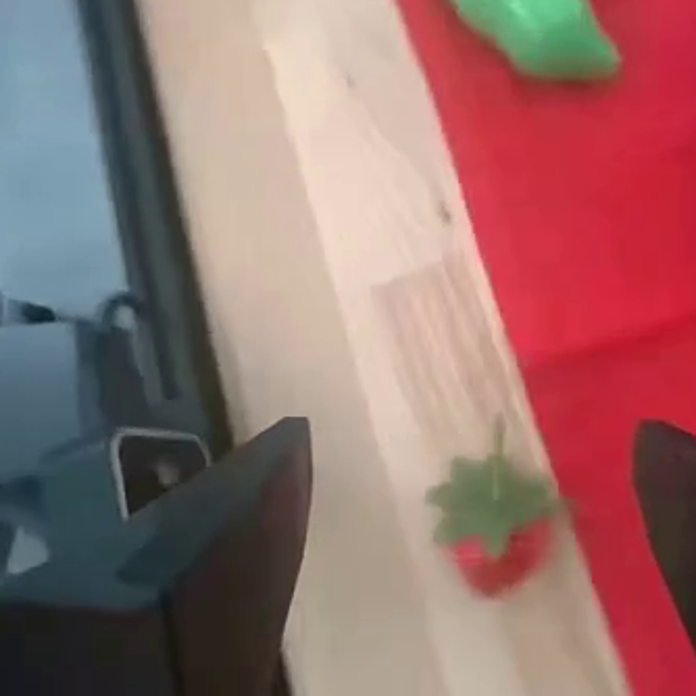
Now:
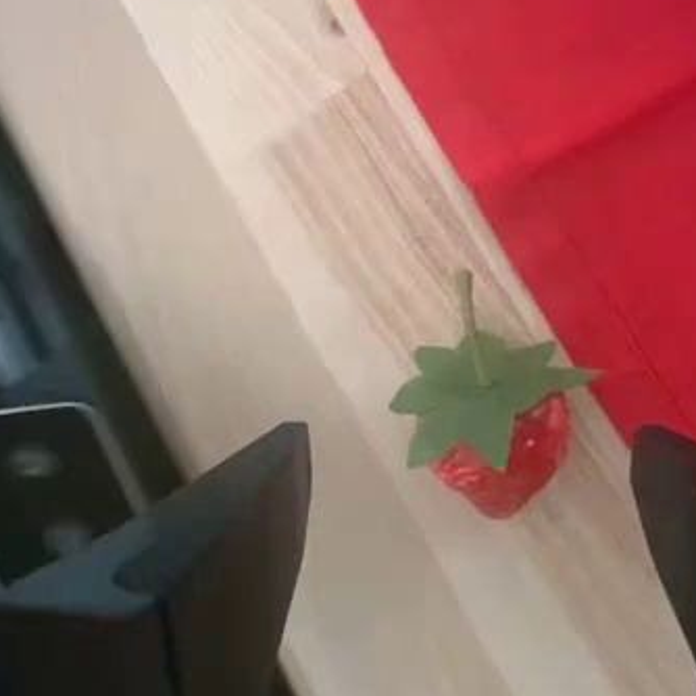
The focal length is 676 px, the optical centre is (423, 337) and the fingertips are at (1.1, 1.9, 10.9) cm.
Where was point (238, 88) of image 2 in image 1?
[366, 240]
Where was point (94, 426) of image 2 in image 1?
[205, 458]
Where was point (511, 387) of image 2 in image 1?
[514, 506]
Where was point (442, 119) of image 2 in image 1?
[509, 303]
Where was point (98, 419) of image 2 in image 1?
[207, 455]
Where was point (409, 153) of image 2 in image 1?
[479, 319]
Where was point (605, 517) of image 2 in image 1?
[564, 620]
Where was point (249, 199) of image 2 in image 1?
[355, 322]
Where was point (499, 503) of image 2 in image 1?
[486, 588]
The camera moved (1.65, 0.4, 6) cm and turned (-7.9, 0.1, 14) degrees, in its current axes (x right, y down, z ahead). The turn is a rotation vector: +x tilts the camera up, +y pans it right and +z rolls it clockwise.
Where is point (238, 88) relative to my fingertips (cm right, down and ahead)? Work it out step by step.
In image 1: (366, 240)
Lens distortion: small
Without the rotation = (366, 240) rotated by (7.9, -0.1, -14) degrees = (329, 161)
Disparity in x = 329 - 238 = 91 px
Pixels from centre = 329 - 423 = -94 px
Depth = (focal length * move right - pixels from centre * move ahead) / disparity = (676 * 1.65 - (-94) * 6) / 91 = (1115.4 - (-564)) / 91 = 1679.4 / 91 = 18.5 cm
Right of the camera = (x - centre x) * depth / focal length = (238 - 423) * 18.5 / 676 = -5.1 cm
Down from the camera = (y - centre y) * depth / focal length = (88 - 337) * 18.5 / 676 = -6.8 cm
Offset = (right, down, depth) - fingertips = (-5.1, -6.8, 18.5) - (1.1, 1.9, 10.9) = (-6.2, -8.7, 7.6) cm
If I closed now, would that point be between the fingertips? no
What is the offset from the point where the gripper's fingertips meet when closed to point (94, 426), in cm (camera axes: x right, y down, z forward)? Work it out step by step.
In image 1: (205, 458)
Lens distortion: small
Without the rotation = (205, 458) rotated by (7.9, -0.1, -14) degrees = (232, 413)
Disparity in x = 232 - 94 = 138 px
Pixels from centre = 232 - 423 = -191 px
Depth = (focal length * move right - pixels from centre * move ahead) / disparity = (676 * 1.65 - (-191) * 6) / 138 = (1115.4 - (-1146)) / 138 = 2261.4 / 138 = 16.4 cm
Right of the camera = (x - centre x) * depth / focal length = (94 - 423) * 16.4 / 676 = -8.0 cm
Down from the camera = (y - centre y) * depth / focal length = (426 - 337) * 16.4 / 676 = 2.2 cm
Offset = (right, down, depth) - fingertips = (-8.0, 2.2, 16.4) - (1.1, 1.9, 10.9) = (-9.1, 0.3, 5.5) cm
If I closed now, would that point be between the fingertips? no
